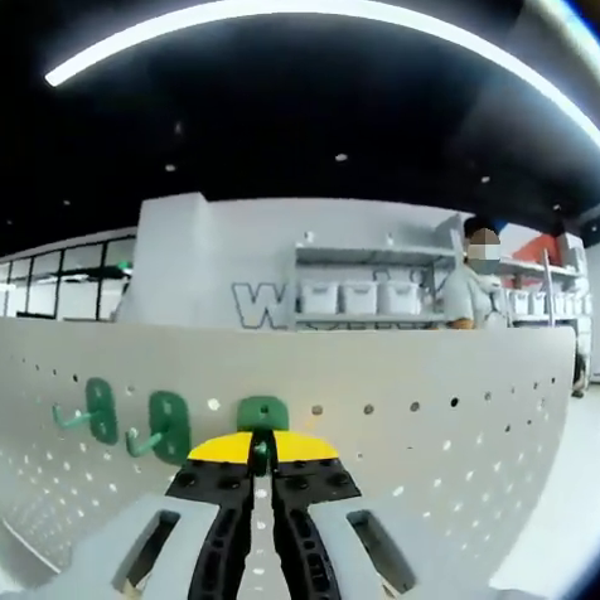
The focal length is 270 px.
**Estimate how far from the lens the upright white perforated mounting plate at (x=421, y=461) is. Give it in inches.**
Estimated at 4 in.

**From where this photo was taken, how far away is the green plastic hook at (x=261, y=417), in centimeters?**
It's roughly 12 cm from the lens.

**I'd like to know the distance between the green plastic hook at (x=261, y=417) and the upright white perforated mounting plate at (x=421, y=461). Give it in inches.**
My estimate is 4 in.

